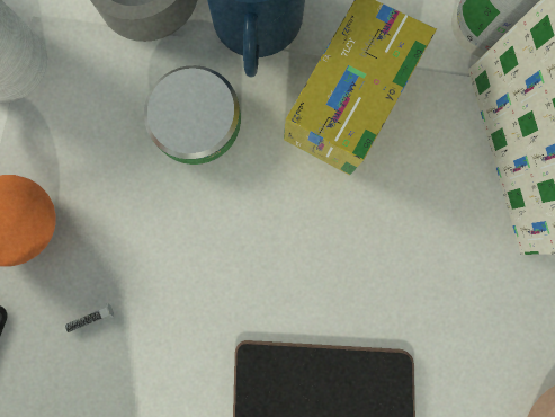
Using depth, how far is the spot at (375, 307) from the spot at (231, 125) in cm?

Close to 20 centimetres.

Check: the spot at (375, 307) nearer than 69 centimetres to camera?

yes

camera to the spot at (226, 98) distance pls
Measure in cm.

It's roughly 45 centimetres from the lens.

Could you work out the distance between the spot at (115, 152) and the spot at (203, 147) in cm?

Around 9 centimetres.

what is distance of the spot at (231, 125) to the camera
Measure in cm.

About 45 centimetres from the camera.

